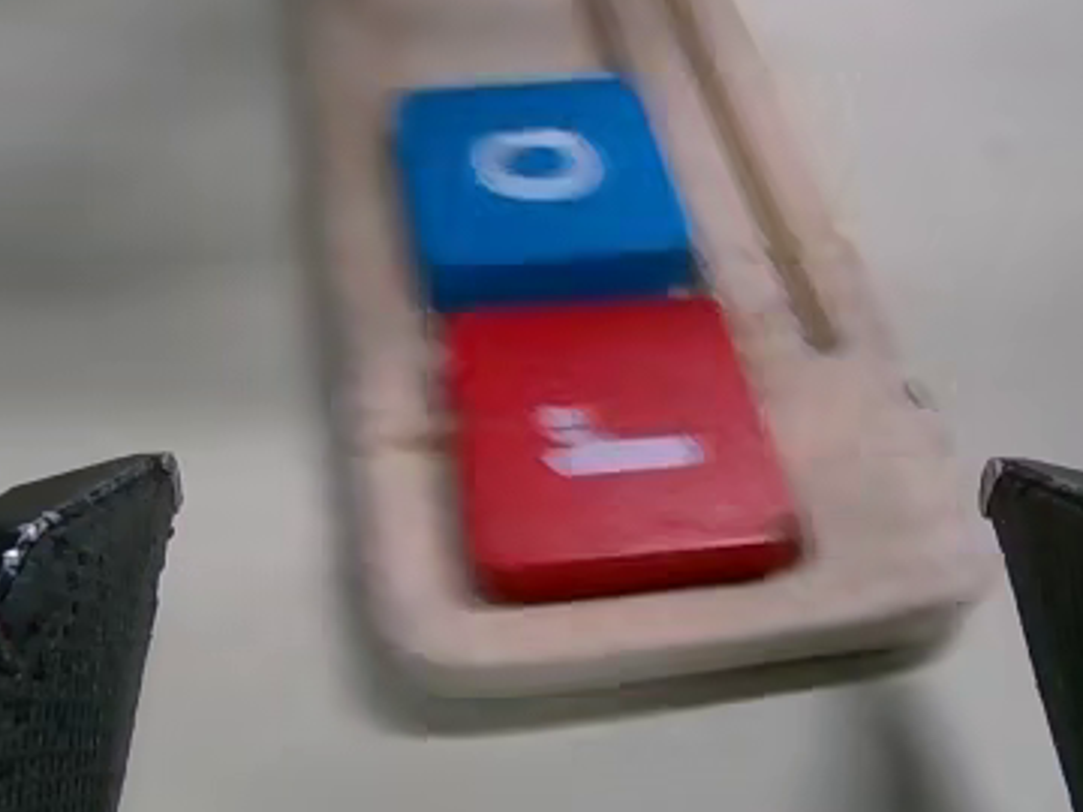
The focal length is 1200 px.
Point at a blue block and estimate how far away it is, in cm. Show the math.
Location: (539, 190)
Endpoints: (408, 202), (672, 182)
Size in pixels = sqrt((672 - 408)**2 + (202 - 182)**2) = 265 px
Physical size ~ 3.2 cm
Depth = focal length * physical size / size in pixels = 1200 * 3.2 / 265 = 14.5 cm
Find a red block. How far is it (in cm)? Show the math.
Location: (618, 470)
Endpoints: (459, 462), (764, 433)
Size in pixels = sqrt((764 - 459)**2 + (462 - 433)**2) = 306 px
Physical size ~ 3.2 cm
Depth = focal length * physical size / size in pixels = 1200 * 3.2 / 306 = 12.5 cm
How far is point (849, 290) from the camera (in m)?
0.149
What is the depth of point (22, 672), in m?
0.071
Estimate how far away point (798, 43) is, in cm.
18.4
